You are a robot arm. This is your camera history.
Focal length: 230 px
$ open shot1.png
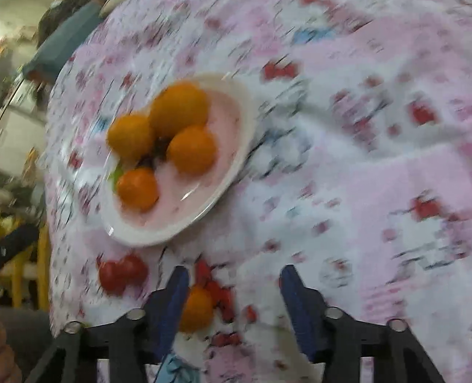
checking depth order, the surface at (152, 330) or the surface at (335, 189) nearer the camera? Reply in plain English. The surface at (152, 330) is the nearer one.
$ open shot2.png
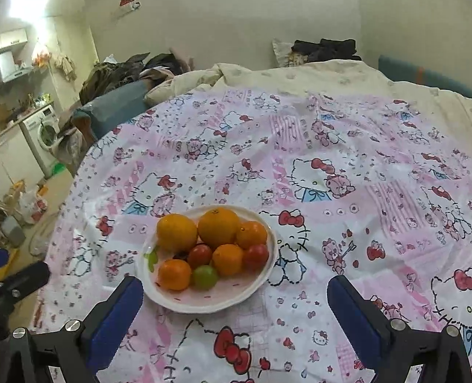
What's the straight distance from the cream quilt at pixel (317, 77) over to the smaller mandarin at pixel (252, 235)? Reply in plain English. Best guess: 44.0 inches.
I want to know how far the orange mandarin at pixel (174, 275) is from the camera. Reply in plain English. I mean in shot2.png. The depth is 10.1 inches.
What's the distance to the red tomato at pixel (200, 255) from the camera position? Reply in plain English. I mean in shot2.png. Looks like 11.1 inches.
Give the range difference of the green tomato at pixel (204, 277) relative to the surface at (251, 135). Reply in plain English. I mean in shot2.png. Approximately -11.5 inches.
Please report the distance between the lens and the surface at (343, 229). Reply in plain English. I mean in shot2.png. 11.6 inches.
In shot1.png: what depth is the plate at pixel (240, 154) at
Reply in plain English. The plate at pixel (240, 154) sits about 6.6 inches away.
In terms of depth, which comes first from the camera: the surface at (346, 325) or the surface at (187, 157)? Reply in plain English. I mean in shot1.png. The surface at (346, 325) is closer.
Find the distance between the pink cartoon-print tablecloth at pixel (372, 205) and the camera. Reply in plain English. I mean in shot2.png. The depth is 12.1 inches.
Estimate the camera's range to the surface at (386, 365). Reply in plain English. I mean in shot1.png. I'd say 1.8 inches.
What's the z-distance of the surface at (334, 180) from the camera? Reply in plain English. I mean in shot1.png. The depth is 5.9 inches.
